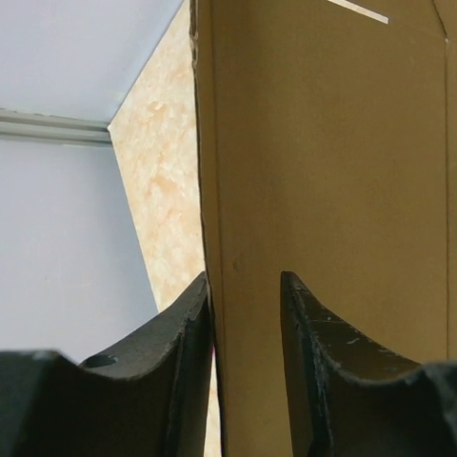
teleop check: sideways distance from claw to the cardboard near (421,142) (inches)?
4.1 in right
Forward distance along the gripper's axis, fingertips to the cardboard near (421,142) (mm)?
118 mm
